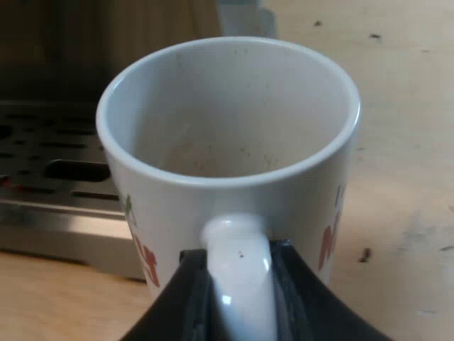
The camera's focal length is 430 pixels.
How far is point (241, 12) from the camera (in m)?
0.344
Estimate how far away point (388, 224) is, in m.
0.324
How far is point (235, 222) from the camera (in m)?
0.117
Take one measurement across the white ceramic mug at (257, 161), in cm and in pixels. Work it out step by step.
True size: about 7.4 cm
Edges: (111, 171), (349, 155)
Size in the image = sqrt((349 - 111)^2 + (171 - 155)^2) = 239 px
